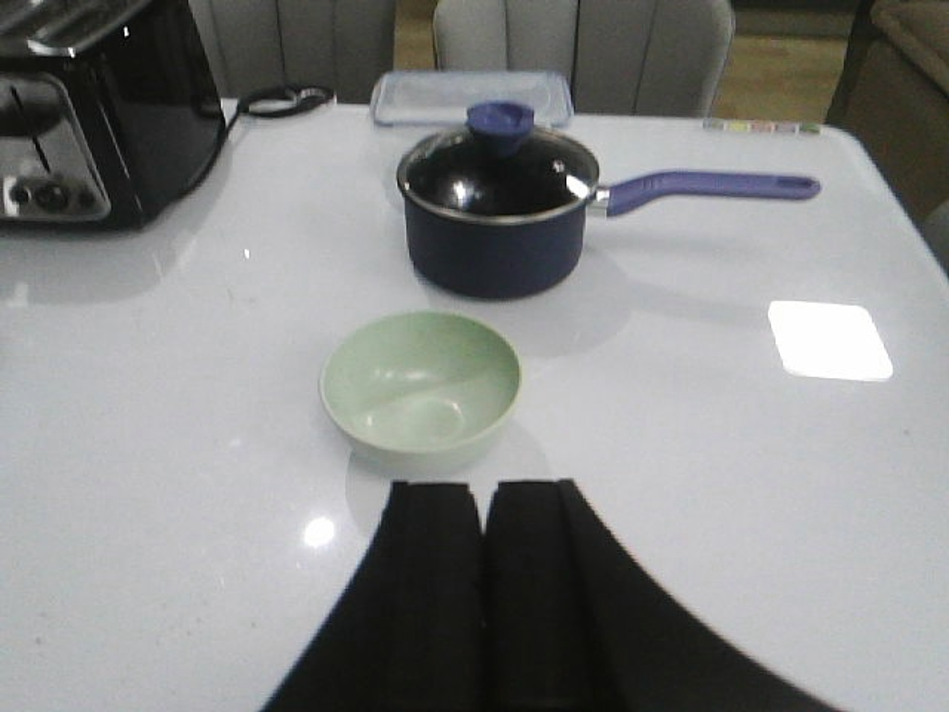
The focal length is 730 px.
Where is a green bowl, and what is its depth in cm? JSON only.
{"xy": [420, 389], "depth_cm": 55.8}
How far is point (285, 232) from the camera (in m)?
0.71
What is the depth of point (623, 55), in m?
1.29
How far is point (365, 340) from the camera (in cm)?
52.7
